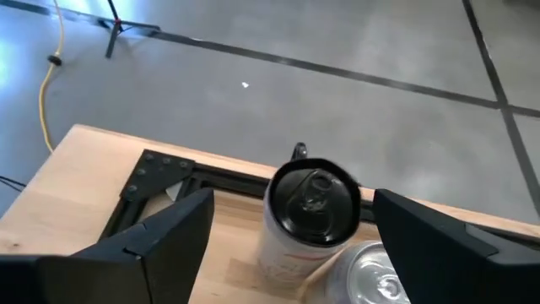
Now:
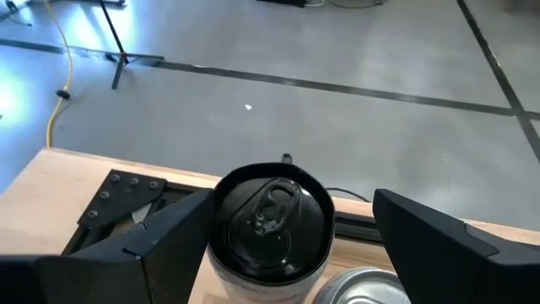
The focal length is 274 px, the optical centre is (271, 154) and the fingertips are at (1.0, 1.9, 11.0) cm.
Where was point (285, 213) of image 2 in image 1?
[326, 197]
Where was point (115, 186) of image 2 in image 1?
[149, 164]
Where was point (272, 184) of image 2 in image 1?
[315, 174]
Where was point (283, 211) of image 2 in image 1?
[325, 195]
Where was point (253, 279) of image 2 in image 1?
[303, 241]
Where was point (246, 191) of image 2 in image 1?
[296, 178]
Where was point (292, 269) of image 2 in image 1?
[330, 238]
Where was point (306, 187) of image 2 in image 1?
[340, 179]
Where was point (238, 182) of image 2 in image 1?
[287, 172]
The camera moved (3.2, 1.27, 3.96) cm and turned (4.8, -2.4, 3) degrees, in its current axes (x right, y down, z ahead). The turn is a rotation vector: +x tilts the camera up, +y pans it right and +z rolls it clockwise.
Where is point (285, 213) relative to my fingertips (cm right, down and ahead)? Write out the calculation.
Same point in image 1: (326, 197)
Lens distortion: small
Without the rotation = (326, 197) rotated by (-4.8, 2.4, -3) degrees = (342, 218)
Disparity in x = 342 - 285 = 57 px
Pixels from centre = 342 - 271 = 71 px
Depth = (focal length * move right - pixels from centre * move ahead) / disparity = (274 * 3.2 - 71 * 3.96) / 57 = (876.8 - 281.16) / 57 = 595.64 / 57 = 10.4 cm
Right of the camera = (x - centre x) * depth / focal length = (285 - 271) * 10.4 / 274 = 0.5 cm
Down from the camera = (y - centre y) * depth / focal length = (213 - 154) * 10.4 / 274 = 2.2 cm
From the fingertips = (right, down, depth) - fingertips = (0.5, 2.2, 10.4) - (1.0, 1.9, 11.0) = (-0.5, 0.3, -0.6) cm
Between the fingers? yes
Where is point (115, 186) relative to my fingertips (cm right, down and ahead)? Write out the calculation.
Same point in image 1: (149, 164)
Lens distortion: small
Without the rotation = (149, 164) rotated by (-4.8, 2.4, -3) degrees = (163, 193)
Disparity in x = 163 - 115 = 48 px
Pixels from centre = 163 - 271 = -108 px
Depth = (focal length * move right - pixels from centre * move ahead) / disparity = (274 * 3.2 - (-108) * 3.96) / 48 = (876.8 - (-427.68)) / 48 = 1304.48 / 48 = 27.2 cm
Right of the camera: about -15.7 cm
Down from the camera: about 3.2 cm
From the fingertips = (right, down, depth) - fingertips = (-15.7, 3.2, 27.2) - (1.0, 1.9, 11.0) = (-16.7, 1.3, 16.2) cm
Between the fingers? no
